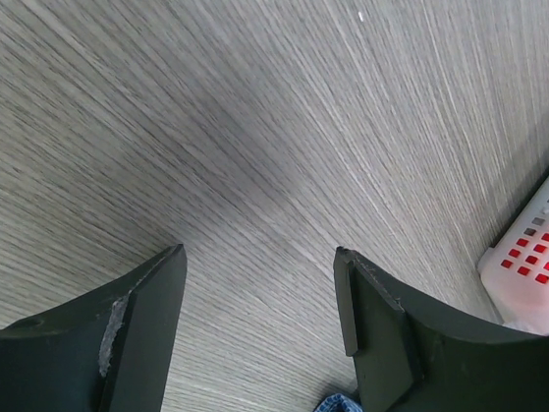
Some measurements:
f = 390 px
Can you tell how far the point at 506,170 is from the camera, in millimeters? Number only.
286
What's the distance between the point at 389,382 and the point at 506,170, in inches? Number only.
10.0
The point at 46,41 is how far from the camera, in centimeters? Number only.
10.2
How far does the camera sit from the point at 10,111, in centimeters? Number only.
10.3
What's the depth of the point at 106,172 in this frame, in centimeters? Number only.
12.4
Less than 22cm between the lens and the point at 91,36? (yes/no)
yes
